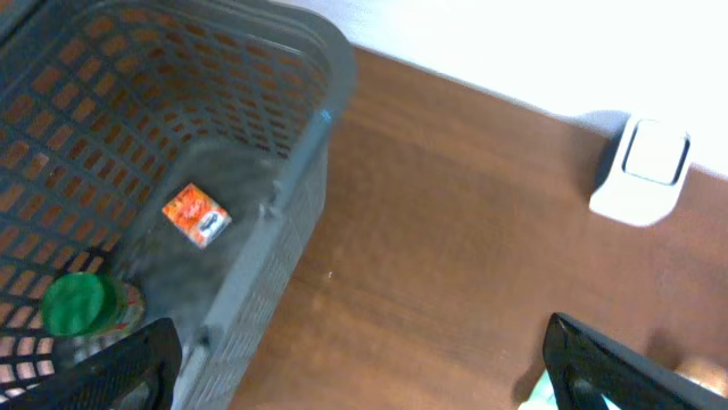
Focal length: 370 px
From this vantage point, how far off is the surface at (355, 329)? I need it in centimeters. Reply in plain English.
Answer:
Its depth is about 48 cm.
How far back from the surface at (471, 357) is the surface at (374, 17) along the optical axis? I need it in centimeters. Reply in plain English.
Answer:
My estimate is 12 cm.
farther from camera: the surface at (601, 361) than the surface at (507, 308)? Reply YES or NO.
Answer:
NO
